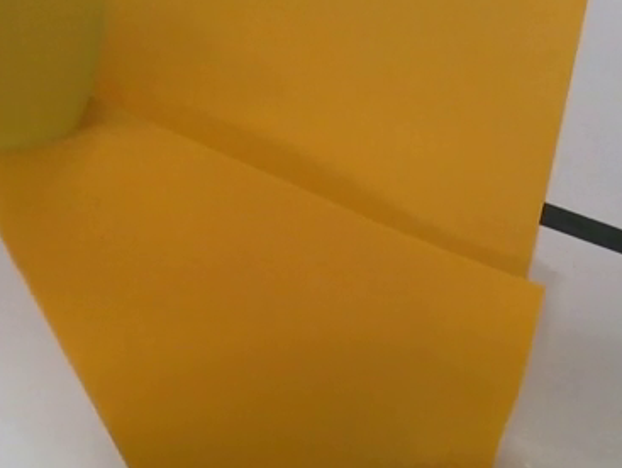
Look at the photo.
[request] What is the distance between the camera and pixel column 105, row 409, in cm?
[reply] 10.1
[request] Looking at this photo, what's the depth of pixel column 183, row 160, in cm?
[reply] 10.7
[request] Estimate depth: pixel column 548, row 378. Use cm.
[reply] 10.7
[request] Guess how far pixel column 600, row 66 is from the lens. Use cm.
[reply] 11.7
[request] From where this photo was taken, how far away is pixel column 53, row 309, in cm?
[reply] 10.4
